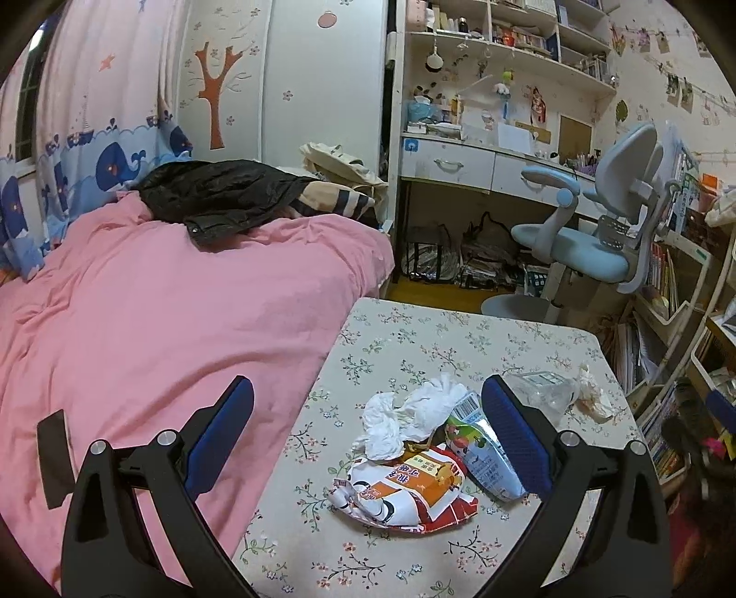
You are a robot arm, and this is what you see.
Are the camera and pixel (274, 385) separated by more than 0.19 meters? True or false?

True.

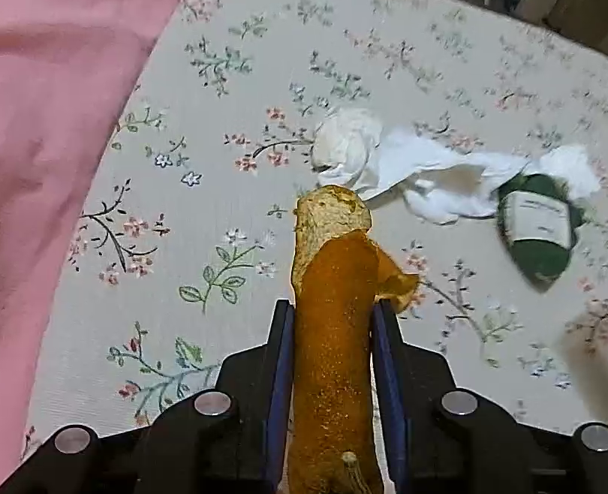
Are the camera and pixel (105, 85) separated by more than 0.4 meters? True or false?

False.

